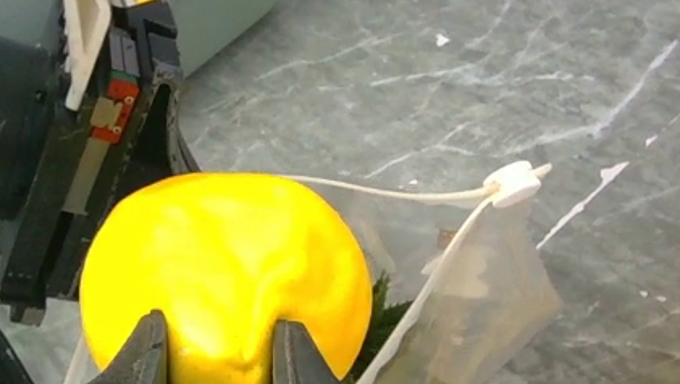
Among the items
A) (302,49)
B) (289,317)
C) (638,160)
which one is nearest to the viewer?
(289,317)

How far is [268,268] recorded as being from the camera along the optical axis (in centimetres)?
15.4

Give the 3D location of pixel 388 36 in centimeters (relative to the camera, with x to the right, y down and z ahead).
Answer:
(3.9, -13.2, 61.8)

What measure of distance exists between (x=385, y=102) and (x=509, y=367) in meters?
0.235

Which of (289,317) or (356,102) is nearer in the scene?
(289,317)

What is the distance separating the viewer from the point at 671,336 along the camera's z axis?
45.5cm

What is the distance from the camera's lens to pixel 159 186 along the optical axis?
17.2cm

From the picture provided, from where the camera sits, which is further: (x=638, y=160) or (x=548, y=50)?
(x=548, y=50)

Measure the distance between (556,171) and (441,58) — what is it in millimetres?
138

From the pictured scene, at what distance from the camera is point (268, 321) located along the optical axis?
0.142 metres

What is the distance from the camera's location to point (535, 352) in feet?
1.520

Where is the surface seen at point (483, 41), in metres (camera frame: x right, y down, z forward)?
(0.114, -0.121, 0.597)

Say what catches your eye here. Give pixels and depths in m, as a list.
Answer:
- yellow fruit (226, 257): 0.153 m

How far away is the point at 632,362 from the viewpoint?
1.477 ft

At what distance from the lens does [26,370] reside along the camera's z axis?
0.524 metres

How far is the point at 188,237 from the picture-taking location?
156 millimetres

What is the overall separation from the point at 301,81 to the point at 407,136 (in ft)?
0.366

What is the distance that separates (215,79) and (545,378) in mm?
373
